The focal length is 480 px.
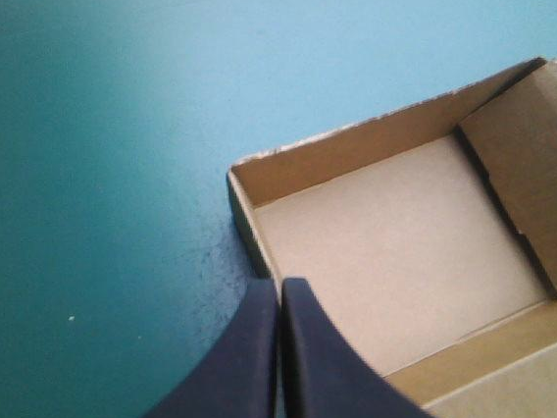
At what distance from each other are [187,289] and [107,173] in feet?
0.450

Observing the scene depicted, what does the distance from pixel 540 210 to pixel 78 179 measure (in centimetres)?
41.6

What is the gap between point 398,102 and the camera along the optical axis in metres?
0.500

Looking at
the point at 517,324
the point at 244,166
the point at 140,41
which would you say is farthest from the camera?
the point at 140,41

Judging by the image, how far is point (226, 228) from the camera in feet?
1.472

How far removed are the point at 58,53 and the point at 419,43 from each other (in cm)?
38.1

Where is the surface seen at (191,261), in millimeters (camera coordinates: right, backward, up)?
(-78, -438, -47)

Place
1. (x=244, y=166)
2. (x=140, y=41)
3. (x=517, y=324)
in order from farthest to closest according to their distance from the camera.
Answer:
(x=140, y=41) > (x=517, y=324) > (x=244, y=166)

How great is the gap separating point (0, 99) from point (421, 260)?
0.434 meters

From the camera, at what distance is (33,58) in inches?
19.40

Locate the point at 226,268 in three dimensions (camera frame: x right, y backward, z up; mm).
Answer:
(-47, -438, -53)

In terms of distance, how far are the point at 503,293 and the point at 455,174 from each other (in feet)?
0.389

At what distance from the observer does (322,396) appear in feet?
0.232

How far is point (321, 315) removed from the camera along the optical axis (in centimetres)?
9.7

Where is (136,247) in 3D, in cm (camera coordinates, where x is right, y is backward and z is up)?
(-12.8, -43.9, -3.5)

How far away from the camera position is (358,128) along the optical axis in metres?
0.359

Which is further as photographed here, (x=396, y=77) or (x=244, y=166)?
(x=396, y=77)

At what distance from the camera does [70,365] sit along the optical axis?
40.6 cm

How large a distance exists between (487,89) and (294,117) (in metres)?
0.180

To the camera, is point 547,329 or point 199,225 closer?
point 547,329

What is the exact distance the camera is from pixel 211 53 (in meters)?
0.506

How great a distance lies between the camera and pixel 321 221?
455 millimetres

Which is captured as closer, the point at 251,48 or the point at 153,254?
the point at 153,254
